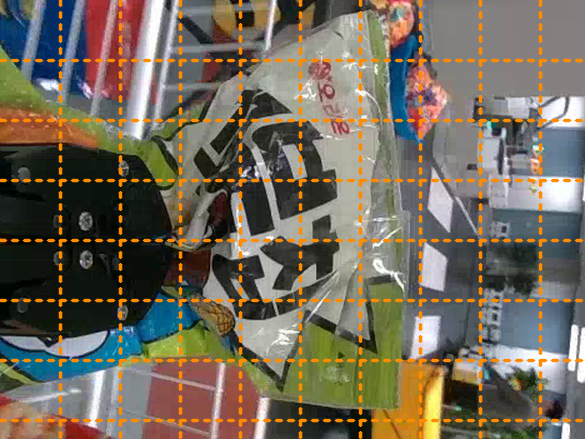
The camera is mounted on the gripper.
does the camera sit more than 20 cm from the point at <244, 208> No.
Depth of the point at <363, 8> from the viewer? The distance from the camera to the point at <363, 8> is 125.0 cm.
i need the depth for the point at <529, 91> The z-distance from the camera to the point at <529, 91> is 200.4 cm.
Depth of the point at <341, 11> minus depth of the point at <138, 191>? Seen from the camera, the point at <341, 11> lies further off than the point at <138, 191> by about 97.8 cm.
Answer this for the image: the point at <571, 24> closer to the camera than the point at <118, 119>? No.
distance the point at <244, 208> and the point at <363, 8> Straight-line distance, the point at <244, 208> to the point at <363, 8>: 122.7 cm.
